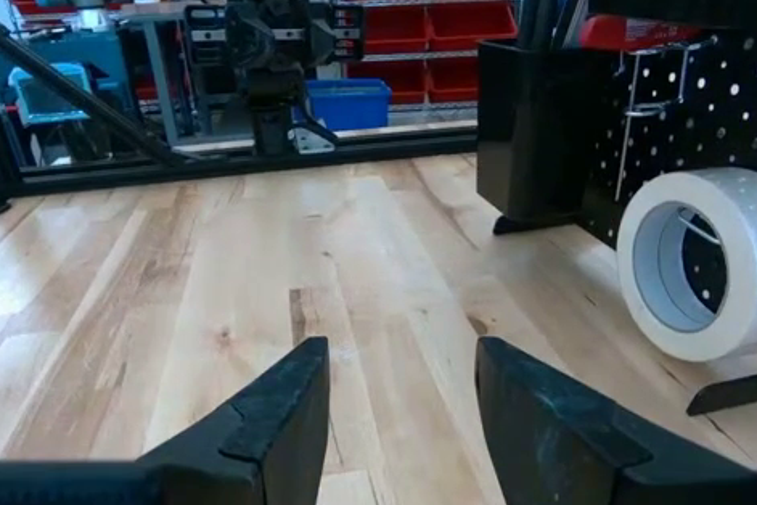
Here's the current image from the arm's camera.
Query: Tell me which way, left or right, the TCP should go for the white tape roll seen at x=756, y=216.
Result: right
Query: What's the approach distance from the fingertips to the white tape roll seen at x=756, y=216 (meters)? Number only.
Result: 0.164
